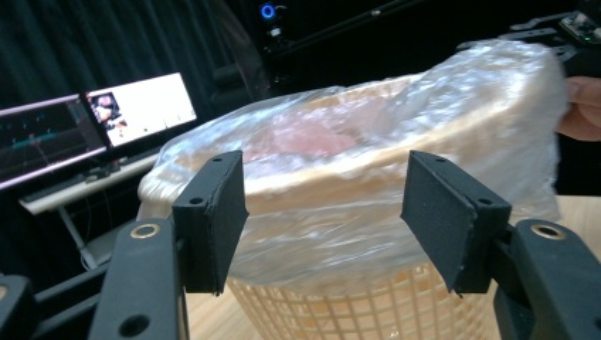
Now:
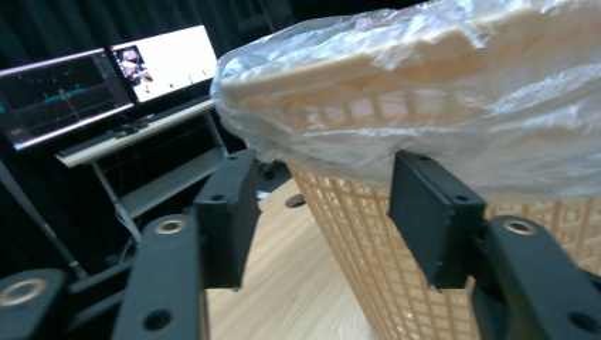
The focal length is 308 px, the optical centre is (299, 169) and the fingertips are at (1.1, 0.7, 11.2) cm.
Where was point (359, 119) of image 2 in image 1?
[249, 198]
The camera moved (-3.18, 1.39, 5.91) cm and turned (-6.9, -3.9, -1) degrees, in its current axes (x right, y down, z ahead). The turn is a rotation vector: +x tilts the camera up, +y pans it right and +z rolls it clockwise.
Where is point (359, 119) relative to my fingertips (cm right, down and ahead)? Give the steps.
In image 1: (249, 198)
Lens distortion: small
Corrected for the turn = (249, 198) rotated by (6.9, 3.9, 1) degrees = (270, 160)
Parallax in x = 270 - 359 = -89 px
Pixels from centre = 270 - 299 = -29 px
Depth = (focal length * move right - pixels from centre * move ahead) / parallax = (308 * (-3.18) - (-29) * 5.91) / (-89) = (-979.44 - (-171.39)) / (-89) = -808.05 / (-89) = 9.1 cm
Right of the camera = (x - centre x) * depth / focal length = (359 - 299) * 9.1 / 308 = 1.8 cm
Down from the camera = (y - centre y) * depth / focal length = (119 - 169) * 9.1 / 308 = -1.5 cm
From the fingertips = (right, down, depth) - fingertips = (1.8, -1.5, 9.1) - (1.1, 0.7, 11.2) = (0.7, -2.2, -2.1) cm
Would closing now pinch that exact spot? no
